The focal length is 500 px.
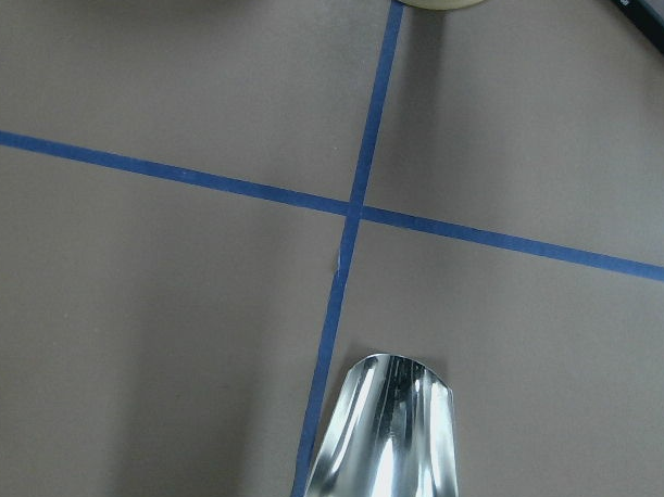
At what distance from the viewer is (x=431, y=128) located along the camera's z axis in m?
0.362

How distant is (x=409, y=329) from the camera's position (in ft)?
1.152

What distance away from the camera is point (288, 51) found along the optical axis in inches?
14.27

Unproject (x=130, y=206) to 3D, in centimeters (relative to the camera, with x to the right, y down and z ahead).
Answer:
(-14.0, -2.9, 35.1)

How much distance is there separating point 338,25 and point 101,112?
18.0 cm

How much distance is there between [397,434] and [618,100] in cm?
28.8

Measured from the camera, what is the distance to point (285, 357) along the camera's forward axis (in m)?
0.347

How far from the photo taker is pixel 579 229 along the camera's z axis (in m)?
0.360

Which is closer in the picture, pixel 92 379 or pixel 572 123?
pixel 92 379

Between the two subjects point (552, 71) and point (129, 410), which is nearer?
point (129, 410)

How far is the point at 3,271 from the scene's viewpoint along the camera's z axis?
346 mm

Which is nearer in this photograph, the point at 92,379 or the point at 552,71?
the point at 92,379

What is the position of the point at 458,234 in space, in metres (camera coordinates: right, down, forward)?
(0.090, -0.010, 0.357)

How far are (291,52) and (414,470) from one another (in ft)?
0.981

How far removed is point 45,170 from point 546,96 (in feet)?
1.185

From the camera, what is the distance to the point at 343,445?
12.85 inches

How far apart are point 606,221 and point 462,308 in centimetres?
12.3

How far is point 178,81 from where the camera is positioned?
14.11 inches

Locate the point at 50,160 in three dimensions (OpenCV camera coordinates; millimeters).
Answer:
(-197, -62, 352)

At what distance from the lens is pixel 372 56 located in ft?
1.195

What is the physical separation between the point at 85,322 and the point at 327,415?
17.8 centimetres
